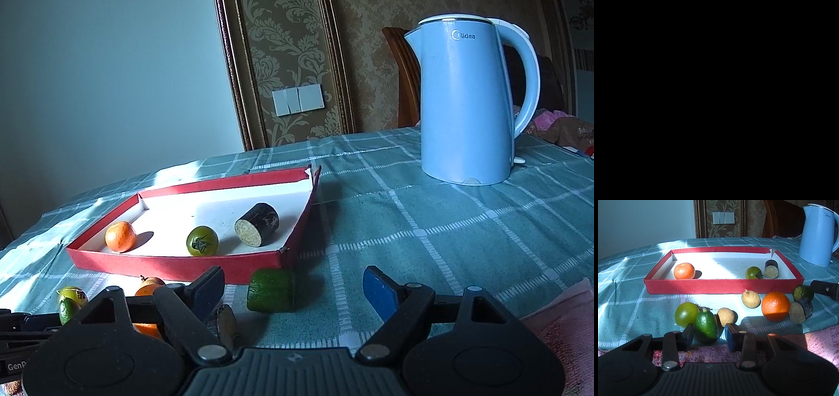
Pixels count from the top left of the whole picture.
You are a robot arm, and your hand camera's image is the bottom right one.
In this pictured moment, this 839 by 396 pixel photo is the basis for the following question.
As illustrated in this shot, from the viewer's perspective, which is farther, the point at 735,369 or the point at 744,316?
the point at 744,316

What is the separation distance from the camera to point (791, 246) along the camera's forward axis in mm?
559

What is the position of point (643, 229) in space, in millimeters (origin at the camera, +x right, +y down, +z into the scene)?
(-475, -443, 677)

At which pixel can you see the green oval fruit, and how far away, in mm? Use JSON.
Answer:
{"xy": [706, 326], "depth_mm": 147}

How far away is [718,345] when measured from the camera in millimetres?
139

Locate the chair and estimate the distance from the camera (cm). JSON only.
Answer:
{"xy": [779, 216], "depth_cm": 95.3}

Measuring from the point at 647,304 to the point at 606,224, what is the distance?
82.2cm

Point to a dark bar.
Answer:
(834, 292)

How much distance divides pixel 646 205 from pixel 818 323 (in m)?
0.967

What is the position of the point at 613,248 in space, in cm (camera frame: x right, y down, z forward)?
(-69.6, -33.1, 63.7)

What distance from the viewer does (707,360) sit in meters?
0.123

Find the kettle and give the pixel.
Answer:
[818, 236]

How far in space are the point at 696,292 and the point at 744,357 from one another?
0.181 meters

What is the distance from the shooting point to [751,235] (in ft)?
3.455

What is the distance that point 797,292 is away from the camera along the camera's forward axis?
0.719ft

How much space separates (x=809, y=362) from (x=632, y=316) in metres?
0.236

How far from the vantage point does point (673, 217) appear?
71.3cm

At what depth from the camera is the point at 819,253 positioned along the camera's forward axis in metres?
0.361

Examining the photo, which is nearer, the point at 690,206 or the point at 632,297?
the point at 632,297

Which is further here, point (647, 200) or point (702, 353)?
point (647, 200)

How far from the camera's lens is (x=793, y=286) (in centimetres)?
22.8
